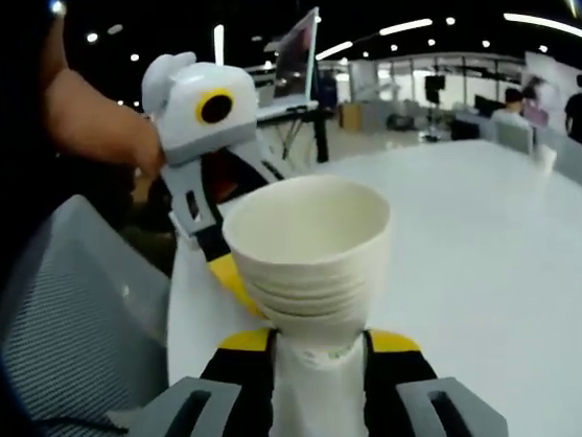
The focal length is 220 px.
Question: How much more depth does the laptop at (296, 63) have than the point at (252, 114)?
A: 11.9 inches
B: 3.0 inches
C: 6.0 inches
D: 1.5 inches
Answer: A: 11.9 inches

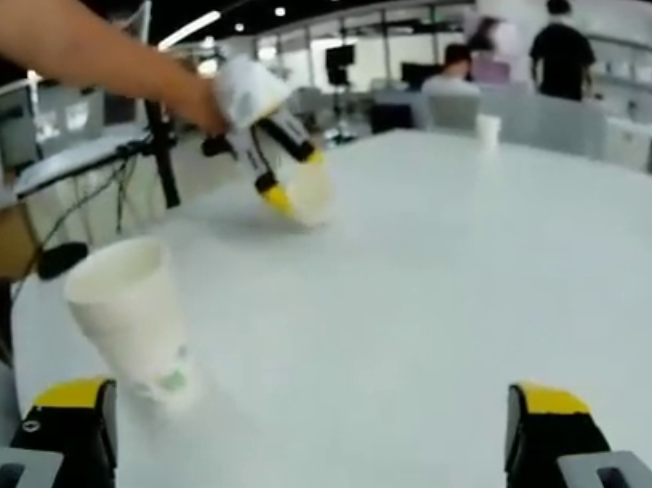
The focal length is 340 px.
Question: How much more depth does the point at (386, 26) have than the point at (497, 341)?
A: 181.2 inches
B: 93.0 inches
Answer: A: 181.2 inches

